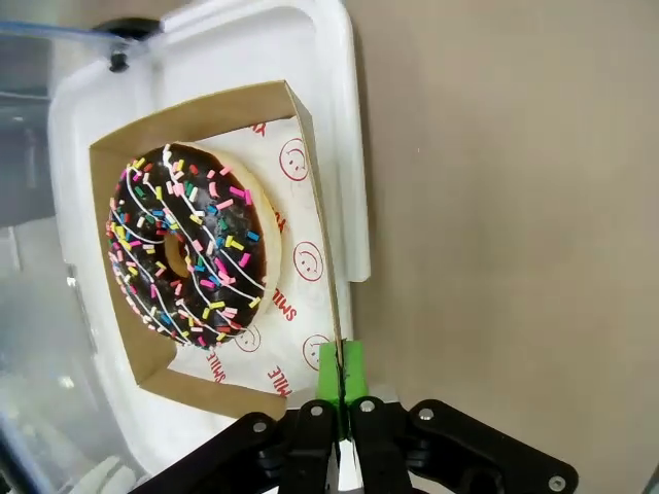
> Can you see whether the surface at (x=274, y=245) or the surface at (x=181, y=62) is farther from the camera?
The surface at (x=181, y=62).
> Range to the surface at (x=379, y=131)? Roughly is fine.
Around 203 mm.
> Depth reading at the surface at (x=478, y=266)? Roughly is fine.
Around 204 mm.
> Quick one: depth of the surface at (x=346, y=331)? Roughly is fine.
Around 219 mm.
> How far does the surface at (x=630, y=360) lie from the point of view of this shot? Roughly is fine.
Around 180 mm.
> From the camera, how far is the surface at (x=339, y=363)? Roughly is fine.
Around 130 mm.
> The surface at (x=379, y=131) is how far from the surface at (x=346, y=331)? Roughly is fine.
Around 119 mm.
